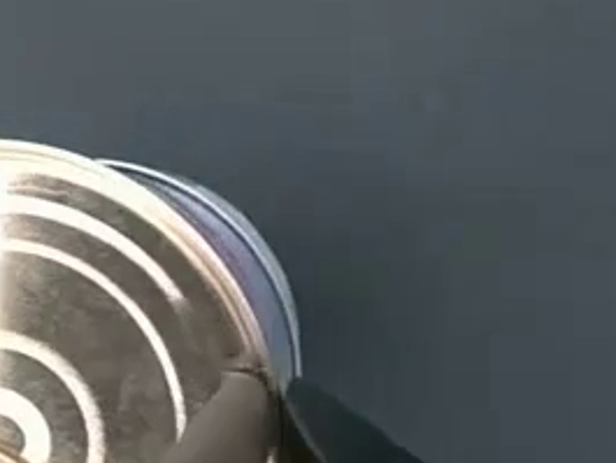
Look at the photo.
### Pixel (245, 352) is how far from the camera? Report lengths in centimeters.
10.3 cm

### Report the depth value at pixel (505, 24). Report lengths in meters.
0.171 m

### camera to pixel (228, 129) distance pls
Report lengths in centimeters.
17.3 cm

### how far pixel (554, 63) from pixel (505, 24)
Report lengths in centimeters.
1.3 cm

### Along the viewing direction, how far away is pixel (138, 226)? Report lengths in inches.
4.0 in

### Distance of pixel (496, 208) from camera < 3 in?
no

